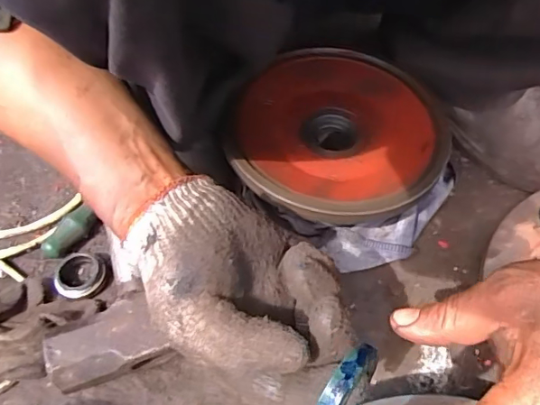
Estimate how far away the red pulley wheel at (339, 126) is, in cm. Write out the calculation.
Opposite edges: (225, 145), (452, 145)
Physical span ≈ 20.9 cm
Apparent span = 452 - 225 = 227 px
Focal length ≈ 510 px
Depth = focal length * physical span / apparent span = 510 * 20.9 / 227 = 47.0 cm
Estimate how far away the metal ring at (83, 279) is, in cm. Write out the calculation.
Opposite edges: (52, 277), (108, 277)
Physical span ≈ 4.8 cm
Apparent span = 108 - 52 = 56 px
Depth = focal length * physical span / apparent span = 510 * 4.8 / 56 = 43.7 cm
